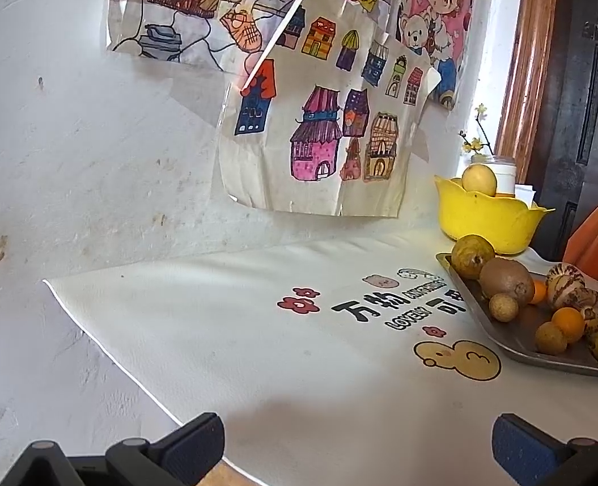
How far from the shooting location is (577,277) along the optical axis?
0.426m

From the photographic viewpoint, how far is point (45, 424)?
0.300m

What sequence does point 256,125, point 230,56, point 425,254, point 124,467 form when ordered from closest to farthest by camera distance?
point 124,467, point 230,56, point 256,125, point 425,254

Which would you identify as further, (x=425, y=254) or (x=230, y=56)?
(x=425, y=254)

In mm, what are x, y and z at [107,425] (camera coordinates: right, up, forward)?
(-191, -165, 350)

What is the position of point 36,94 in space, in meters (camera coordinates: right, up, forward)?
(-0.193, 0.115, 0.250)

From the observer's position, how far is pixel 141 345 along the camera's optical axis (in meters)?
0.225

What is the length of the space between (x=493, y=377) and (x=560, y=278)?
23.0cm

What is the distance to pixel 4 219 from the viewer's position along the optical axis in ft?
0.838

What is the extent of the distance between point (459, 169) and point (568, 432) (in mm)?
673

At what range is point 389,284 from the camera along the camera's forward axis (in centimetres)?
40.5

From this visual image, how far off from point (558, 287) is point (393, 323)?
0.738ft

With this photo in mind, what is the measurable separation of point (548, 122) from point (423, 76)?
0.485m

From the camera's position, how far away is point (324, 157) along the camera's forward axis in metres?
0.494

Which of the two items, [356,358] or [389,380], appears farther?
[356,358]

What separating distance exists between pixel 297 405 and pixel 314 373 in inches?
1.29

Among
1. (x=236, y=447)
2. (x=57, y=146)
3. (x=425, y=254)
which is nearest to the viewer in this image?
(x=236, y=447)

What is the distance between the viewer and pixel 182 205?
379 millimetres

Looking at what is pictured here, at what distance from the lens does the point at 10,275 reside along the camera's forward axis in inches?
10.47

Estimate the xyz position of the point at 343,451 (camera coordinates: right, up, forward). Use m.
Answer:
(0.017, -0.088, 0.162)

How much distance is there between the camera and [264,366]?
0.224m

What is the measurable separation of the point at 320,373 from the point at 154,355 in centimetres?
9.3

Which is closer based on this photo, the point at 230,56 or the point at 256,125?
the point at 230,56
